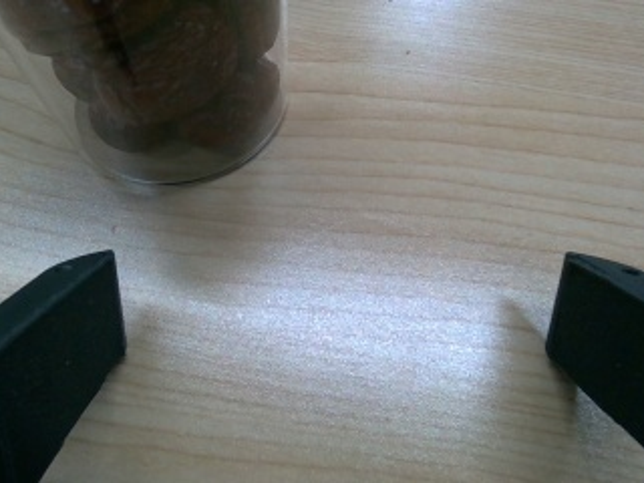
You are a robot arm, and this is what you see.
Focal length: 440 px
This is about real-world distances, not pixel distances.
1. Now find how far point (111, 25) is from point (467, 212). Tell me briefly.
Point (467, 212) and point (111, 25) are 122mm apart.
2. From where the camera sits, does point (57, 349) lie nearer than point (502, 101)? Reply YES or NO.
YES.
3. Determine the distance from point (57, 349) to point (208, 121). Tell me briefly.
As the crow flies, point (57, 349) to point (208, 121) is 85mm.
4. Tell me the distance between the camera and point (208, 121). Tell me briefly.
Point (208, 121) has a depth from the camera of 135mm.
